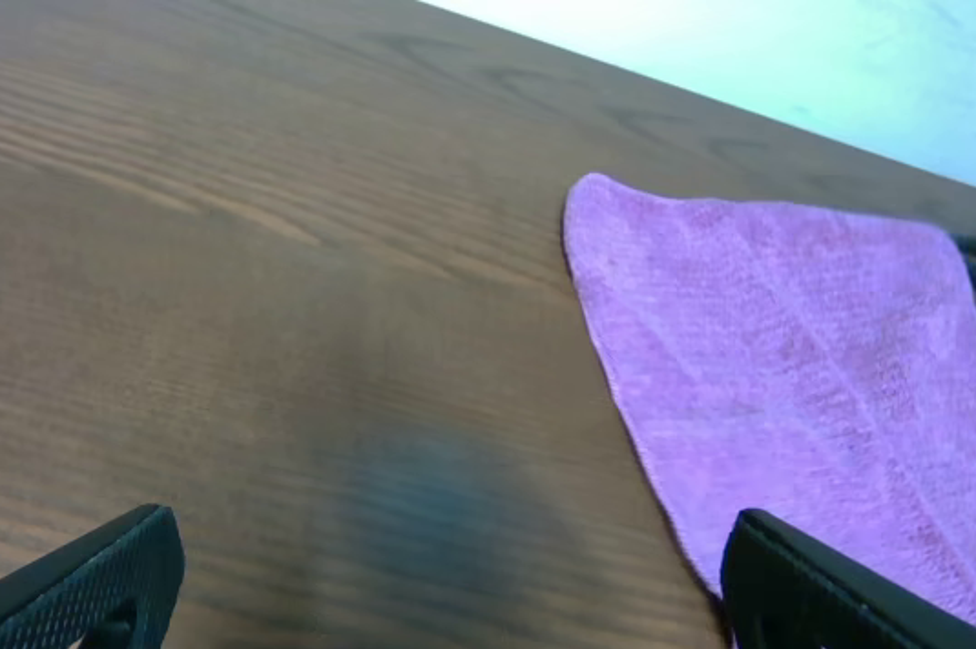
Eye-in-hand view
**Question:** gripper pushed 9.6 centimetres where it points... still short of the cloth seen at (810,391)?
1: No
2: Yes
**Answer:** 2

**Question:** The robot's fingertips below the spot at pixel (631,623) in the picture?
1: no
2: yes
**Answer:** 1

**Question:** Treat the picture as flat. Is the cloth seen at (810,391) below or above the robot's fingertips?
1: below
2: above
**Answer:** 2

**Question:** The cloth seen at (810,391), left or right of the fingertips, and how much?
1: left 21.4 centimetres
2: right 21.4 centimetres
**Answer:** 2

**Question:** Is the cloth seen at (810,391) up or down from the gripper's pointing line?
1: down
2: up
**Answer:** 1

